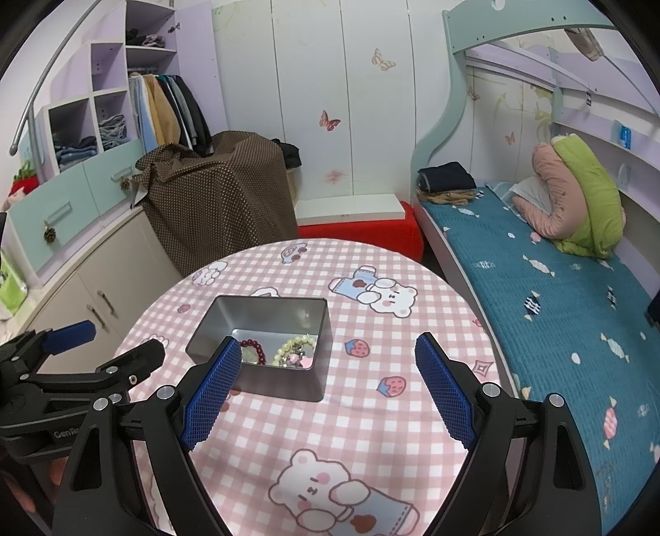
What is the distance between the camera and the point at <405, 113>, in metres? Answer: ~1.248 m
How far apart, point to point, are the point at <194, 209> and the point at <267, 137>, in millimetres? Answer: ~797 mm
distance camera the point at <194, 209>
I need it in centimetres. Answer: ~87.7 cm
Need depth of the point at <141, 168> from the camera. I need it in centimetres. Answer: ~82.9 cm
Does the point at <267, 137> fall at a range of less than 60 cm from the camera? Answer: no
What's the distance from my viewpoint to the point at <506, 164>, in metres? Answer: ~1.314 m
